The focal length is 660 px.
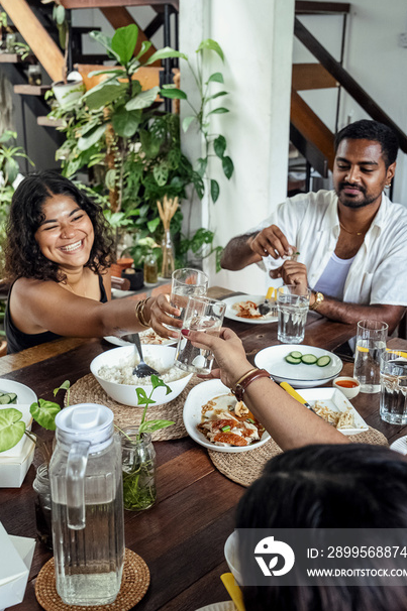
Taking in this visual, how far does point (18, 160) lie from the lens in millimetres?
6446

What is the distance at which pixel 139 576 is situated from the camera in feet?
3.33

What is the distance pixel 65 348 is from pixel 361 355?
2.74ft

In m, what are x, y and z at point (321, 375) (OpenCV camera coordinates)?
(0.31, 0.19, 1.75)

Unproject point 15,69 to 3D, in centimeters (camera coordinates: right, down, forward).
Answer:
(-152, -192, 524)

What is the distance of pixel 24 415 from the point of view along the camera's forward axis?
132cm

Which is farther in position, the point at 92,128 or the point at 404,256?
the point at 92,128

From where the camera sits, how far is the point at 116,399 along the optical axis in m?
1.52

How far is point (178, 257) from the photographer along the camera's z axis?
418cm

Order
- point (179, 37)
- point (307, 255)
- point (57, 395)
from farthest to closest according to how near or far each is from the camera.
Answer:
point (179, 37) → point (307, 255) → point (57, 395)

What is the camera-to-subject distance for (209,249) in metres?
4.17

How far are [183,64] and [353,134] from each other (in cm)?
186

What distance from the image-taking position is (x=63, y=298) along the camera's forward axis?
1897 millimetres

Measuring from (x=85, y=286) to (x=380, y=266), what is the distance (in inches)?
41.5

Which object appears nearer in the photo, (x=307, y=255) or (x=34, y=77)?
(x=307, y=255)

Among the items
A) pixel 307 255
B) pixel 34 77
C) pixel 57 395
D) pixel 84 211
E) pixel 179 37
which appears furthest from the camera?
pixel 34 77

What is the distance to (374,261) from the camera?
244cm

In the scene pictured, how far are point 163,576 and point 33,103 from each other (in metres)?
4.74

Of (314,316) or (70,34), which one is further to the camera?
(70,34)

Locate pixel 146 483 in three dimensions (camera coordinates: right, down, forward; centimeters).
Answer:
(-10, 31, 116)

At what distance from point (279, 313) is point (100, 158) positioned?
2605 millimetres

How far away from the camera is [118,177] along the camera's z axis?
421cm

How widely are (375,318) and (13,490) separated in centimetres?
142
